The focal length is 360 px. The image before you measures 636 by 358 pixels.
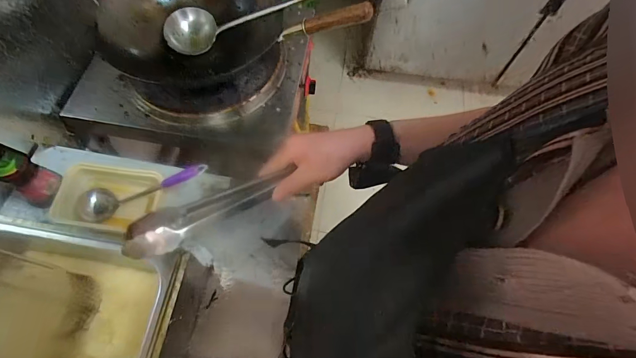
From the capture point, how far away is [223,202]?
19.37 inches

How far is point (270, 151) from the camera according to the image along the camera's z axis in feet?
2.810

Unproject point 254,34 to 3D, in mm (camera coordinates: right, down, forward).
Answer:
(-160, -353, 849)

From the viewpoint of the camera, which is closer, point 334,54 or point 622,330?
point 622,330

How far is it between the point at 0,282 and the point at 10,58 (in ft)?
1.471

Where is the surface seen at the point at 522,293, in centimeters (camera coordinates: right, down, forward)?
(9.6, 5.4, 18.7)

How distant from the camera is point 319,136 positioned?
1.534ft

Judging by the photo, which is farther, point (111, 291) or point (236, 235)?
point (236, 235)

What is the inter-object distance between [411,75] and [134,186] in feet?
5.458

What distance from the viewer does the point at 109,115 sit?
2.558ft

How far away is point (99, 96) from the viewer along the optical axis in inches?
30.79

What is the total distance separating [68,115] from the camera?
2.525ft

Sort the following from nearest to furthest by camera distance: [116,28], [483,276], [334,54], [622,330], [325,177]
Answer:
[622,330] → [483,276] → [325,177] → [116,28] → [334,54]

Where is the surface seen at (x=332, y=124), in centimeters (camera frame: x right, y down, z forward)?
(7.1, -31.5, 204.0)

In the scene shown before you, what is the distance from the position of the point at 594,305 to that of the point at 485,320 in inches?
2.18

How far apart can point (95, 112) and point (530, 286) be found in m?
0.882

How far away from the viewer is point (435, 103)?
6.625 ft

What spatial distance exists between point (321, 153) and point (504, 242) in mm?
282

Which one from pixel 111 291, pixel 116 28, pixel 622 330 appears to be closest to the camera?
pixel 622 330

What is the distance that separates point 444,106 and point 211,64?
1500mm

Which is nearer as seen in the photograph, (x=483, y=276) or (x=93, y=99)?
(x=483, y=276)

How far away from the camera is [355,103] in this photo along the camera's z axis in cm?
198.9

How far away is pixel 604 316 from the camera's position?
0.159 meters
